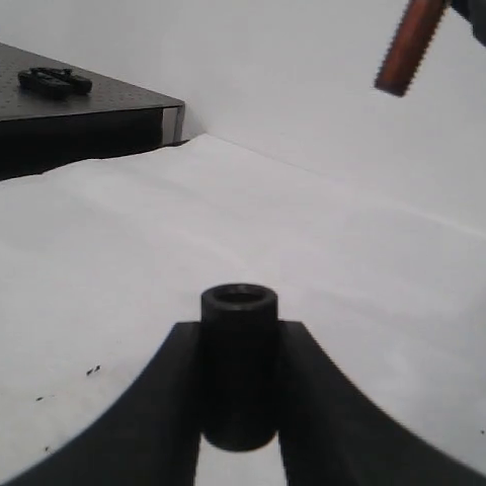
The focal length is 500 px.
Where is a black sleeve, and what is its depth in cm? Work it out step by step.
Position in the image: (239, 374)
Opposite edges: (238, 284), (238, 452)
Apparent size = 452 - 284 = 168 px
Actual size ≈ 3.6 cm
Depth = focal length * actual size / apparent size = 500 * 3.6 / 168 = 10.7 cm
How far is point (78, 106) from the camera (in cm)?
73.3
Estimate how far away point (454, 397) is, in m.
0.370
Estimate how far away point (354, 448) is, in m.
0.068
